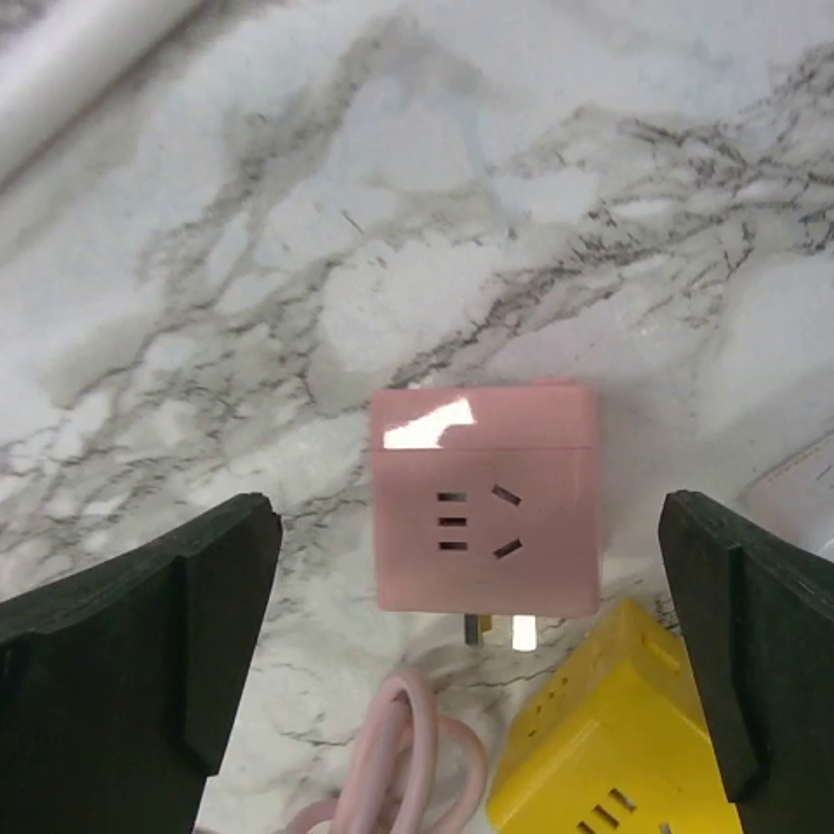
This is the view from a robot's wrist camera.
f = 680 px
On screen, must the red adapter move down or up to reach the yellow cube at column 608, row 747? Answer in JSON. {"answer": "down"}
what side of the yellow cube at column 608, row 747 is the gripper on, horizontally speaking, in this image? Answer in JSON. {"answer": "left"}
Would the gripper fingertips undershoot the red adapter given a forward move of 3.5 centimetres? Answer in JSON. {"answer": false}
